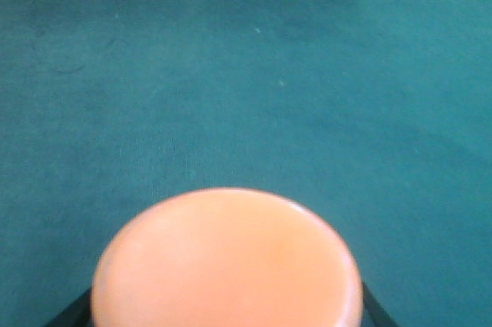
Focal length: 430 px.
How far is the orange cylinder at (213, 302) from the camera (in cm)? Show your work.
Real span ≈ 4.6 cm
Edges: (91, 302), (361, 302)
Span in the image = 361 - 91 = 270 px
Depth = focal length × real span / span in the image = 430 × 4.6 / 270 = 7.3 cm
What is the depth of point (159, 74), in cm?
52.9
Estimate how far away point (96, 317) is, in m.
0.073
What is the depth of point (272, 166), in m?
0.434
